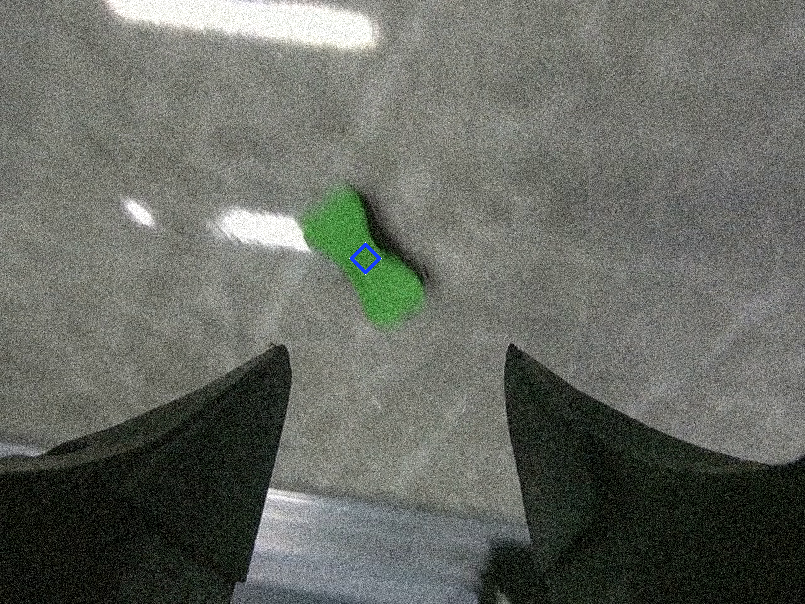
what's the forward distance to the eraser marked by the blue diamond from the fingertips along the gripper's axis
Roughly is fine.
10 centimeters.
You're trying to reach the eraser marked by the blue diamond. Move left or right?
Left.
